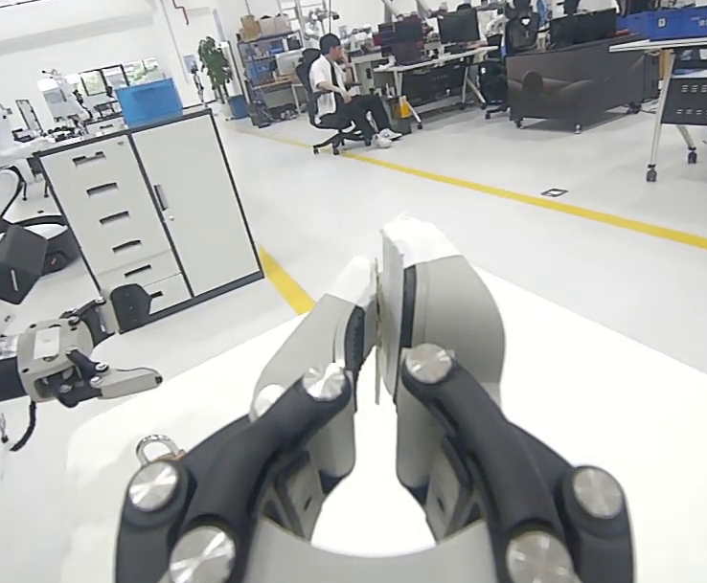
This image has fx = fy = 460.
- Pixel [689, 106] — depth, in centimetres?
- roughly 216.9 centimetres
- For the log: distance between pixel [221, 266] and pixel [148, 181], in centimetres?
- roughly 58.3 centimetres
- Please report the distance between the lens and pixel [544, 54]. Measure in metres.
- roughly 3.355 metres
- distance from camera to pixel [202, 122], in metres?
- roughly 2.151 metres
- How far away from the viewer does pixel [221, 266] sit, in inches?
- roughly 97.5 inches
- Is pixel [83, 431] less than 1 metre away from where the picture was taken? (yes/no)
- yes
